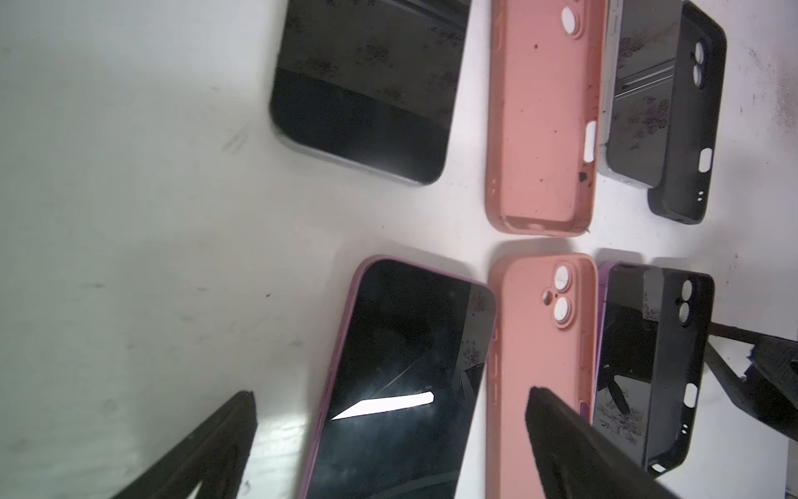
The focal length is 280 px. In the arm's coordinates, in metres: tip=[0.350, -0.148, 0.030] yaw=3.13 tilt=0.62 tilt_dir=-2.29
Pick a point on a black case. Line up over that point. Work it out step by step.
Black case: pixel (677, 201)
Where the gripper would land: (373, 386)
Error right in the picture ≈ 0.256 m
Error up in the picture ≈ 0.081 m
Picture right, in the arm's axes = (cos(yaw), sin(yaw)) = (cos(3.13), sin(3.13)) = (-1.000, 0.012)
Picture up, in the arm's axes = (-sin(yaw), cos(yaw)) = (-0.012, -1.000)
Move = error right × picture right + error up × picture up = 0.256 × (-1.000, 0.012) + 0.081 × (-0.012, -1.000) = (-0.257, -0.078) m
New position = tip + move = (0.350, -0.148) + (-0.257, -0.078) = (0.093, -0.226) m
Length of the move = √((-0.257)² + (-0.078)²) = 0.269 m
Lined up already (within 0.02 m)? 0.269 ≥ 0.02, so no
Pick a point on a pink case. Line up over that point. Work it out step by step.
Pink case: pixel (345, 328)
Where the gripper would land: (373, 386)
Error right in the picture ≈ -0.011 m
Error up in the picture ≈ 0.022 m
Picture right, in the arm's axes = (cos(yaw), sin(yaw)) = (cos(3.13), sin(3.13)) = (-1.000, 0.012)
Picture up, in the arm's axes = (-sin(yaw), cos(yaw)) = (-0.012, -1.000)
Move = error right × picture right + error up × picture up = -0.011 × (-1.000, 0.012) + 0.022 × (-0.012, -1.000) = (0.011, -0.022) m
New position = tip + move = (0.350, -0.148) + (0.011, -0.022) = (0.361, -0.170) m
Length of the move = √(0.011² + (-0.022)²) = 0.025 m
Lined up already (within 0.02 m)? 0.025 ≥ 0.02, so no
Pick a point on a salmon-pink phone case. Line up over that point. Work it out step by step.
Salmon-pink phone case: pixel (541, 350)
Where the gripper would land: (373, 386)
Error right in the picture ≈ 0.107 m
Error up in the picture ≈ -0.008 m (measured parallel to the ground, though from here the point appears above the landing spot)
Picture right, in the arm's axes = (cos(yaw), sin(yaw)) = (cos(3.13), sin(3.13)) = (-1.000, 0.012)
Picture up, in the arm's axes = (-sin(yaw), cos(yaw)) = (-0.012, -1.000)
Move = error right × picture right + error up × picture up = 0.107 × (-1.000, 0.012) + (-0.008) × (-0.012, -1.000) = (-0.107, 0.009) m
New position = tip + move = (0.350, -0.148) + (-0.107, 0.009) = (0.243, -0.139) m
Length of the move = √((-0.107)² + 0.009²) = 0.107 m
Lined up already (within 0.02 m)? 0.107 ≥ 0.02, so no
